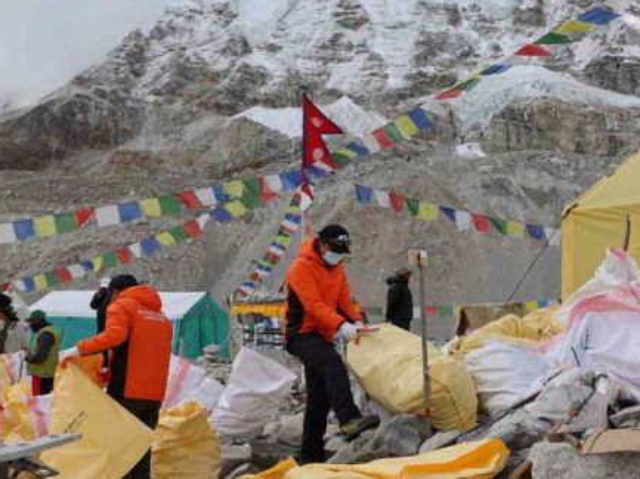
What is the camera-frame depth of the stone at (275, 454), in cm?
604.1
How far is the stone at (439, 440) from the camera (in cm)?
473.8
